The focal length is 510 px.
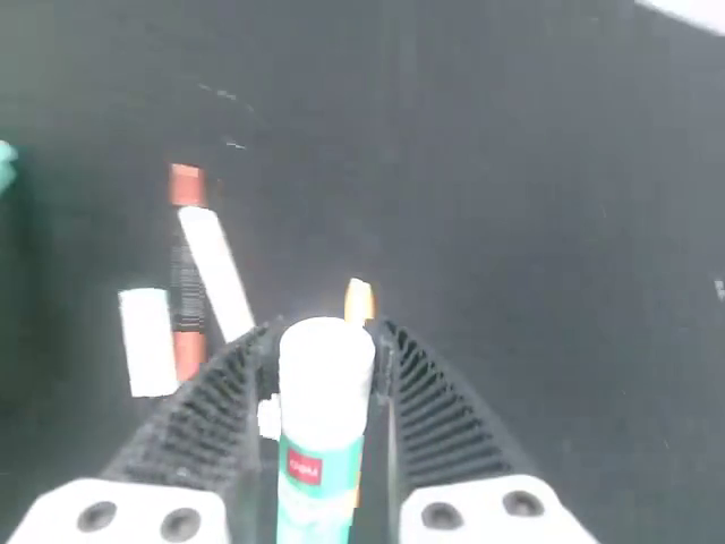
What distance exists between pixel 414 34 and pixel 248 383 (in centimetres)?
31.3

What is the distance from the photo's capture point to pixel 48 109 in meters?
0.306

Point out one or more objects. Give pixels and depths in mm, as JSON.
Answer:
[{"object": "glue stick", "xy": [325, 380], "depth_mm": 111}]

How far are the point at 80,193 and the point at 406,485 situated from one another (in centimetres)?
29.2

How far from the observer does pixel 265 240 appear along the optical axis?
32.3cm

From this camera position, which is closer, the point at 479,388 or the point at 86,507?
the point at 86,507

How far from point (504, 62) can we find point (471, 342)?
7.75 inches

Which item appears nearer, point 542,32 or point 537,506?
point 537,506

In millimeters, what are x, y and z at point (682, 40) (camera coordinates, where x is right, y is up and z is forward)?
(248, 170, 389)

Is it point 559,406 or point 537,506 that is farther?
point 559,406

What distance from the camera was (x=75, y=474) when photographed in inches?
11.52

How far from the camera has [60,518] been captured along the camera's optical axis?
0.229 feet

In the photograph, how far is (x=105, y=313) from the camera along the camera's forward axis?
303mm

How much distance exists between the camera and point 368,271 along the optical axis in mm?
333

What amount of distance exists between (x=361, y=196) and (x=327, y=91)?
73 millimetres

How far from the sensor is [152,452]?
0.086m

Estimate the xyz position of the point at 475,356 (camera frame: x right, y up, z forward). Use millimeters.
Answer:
(79, -61, 341)

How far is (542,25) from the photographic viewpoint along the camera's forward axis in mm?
371
